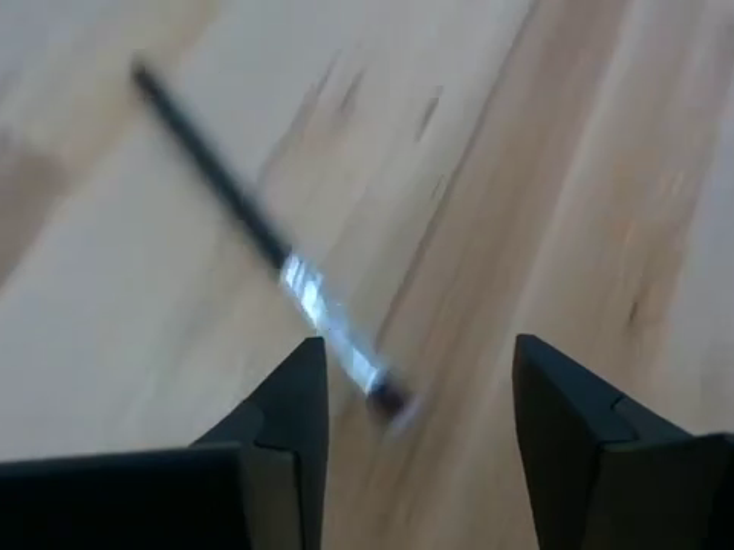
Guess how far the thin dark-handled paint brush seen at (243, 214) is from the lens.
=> Approximately 148 millimetres.
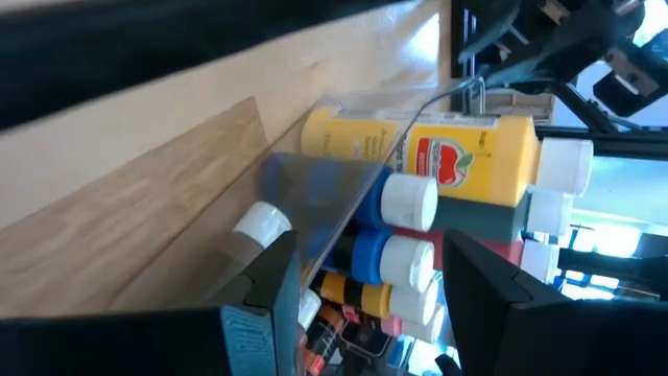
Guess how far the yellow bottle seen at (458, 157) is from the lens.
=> Approximately 188 millimetres.
